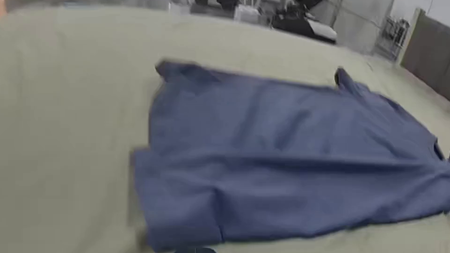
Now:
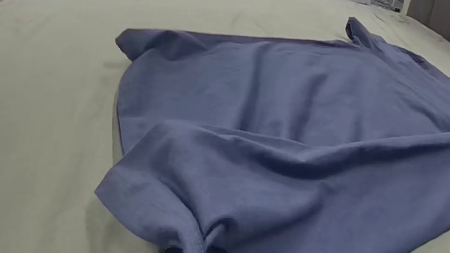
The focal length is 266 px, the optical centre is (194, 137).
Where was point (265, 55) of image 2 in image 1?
[265, 92]
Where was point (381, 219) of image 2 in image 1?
[335, 205]
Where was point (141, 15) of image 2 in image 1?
[171, 46]
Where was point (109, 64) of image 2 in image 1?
[150, 83]
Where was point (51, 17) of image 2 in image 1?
[93, 35]
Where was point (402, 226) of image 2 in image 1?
[351, 213]
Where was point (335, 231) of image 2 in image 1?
[302, 206]
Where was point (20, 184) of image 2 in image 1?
[93, 155]
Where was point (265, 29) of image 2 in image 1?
[269, 71]
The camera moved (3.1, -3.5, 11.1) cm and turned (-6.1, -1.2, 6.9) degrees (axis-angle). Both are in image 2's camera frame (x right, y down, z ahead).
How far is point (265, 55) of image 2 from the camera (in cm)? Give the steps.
Match in image 1: (265, 92)
Lens distortion: small
Corrected for the turn = (265, 92) rotated by (6.1, 1.2, -6.9) degrees = (265, 53)
Parallax in y = 53 - 55 = -2 px, too small to triangulate
Depth by eye ≈ 34.8 cm
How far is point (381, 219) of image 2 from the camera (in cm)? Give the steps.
Match in image 1: (335, 205)
Lens distortion: too large to triangulate
Depth by eye ≈ 17.3 cm
